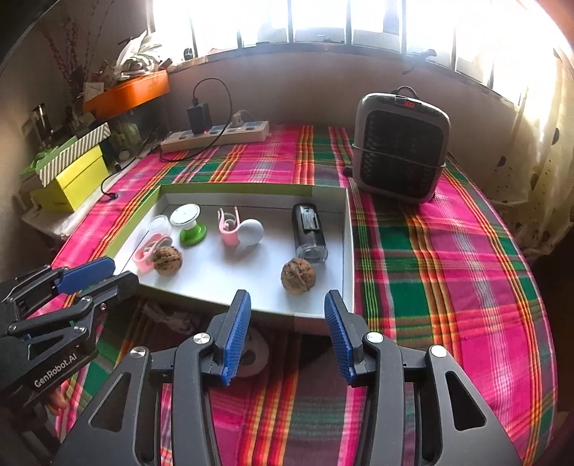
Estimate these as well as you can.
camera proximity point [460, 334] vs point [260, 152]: point [460, 334]
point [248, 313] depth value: 10.9 centimetres
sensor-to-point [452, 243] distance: 20.8 centimetres
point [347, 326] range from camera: 8.4 centimetres
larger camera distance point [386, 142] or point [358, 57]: point [358, 57]
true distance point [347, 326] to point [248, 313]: 5.1 centimetres
